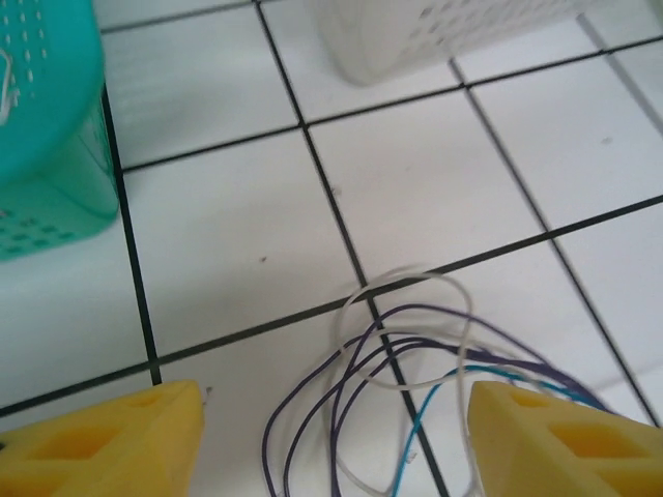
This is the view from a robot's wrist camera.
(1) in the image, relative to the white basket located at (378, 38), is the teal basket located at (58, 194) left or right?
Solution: left
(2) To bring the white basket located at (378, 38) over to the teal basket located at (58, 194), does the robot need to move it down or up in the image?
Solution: down
